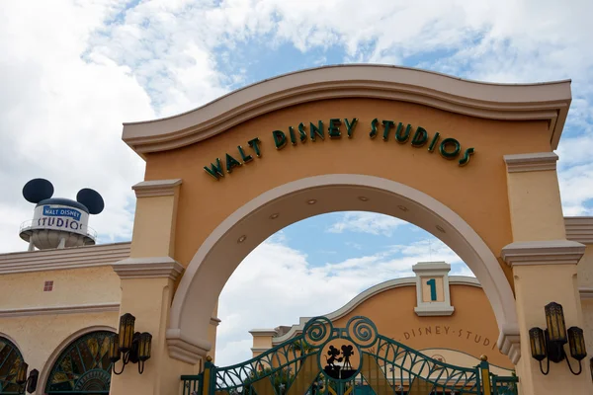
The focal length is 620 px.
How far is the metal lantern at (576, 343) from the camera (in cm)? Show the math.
Opposite edges: (574, 326), (579, 360)
Real size ≈ 40.6 cm
Size in the image = √((579 - 574)² + (360 - 326)²) = 34 px
Distance from the camera = focal length · real size / size in the image = 620 · 40.6 / 34 = 740.4 cm
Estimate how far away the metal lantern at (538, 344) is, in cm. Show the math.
Opposite edges: (535, 326), (539, 361)
Real size ≈ 40.5 cm
Size in the image = √((539 - 535)² + (361 - 326)²) = 35 px
Distance from the camera = focal length · real size / size in the image = 620 · 40.5 / 35 = 717.4 cm
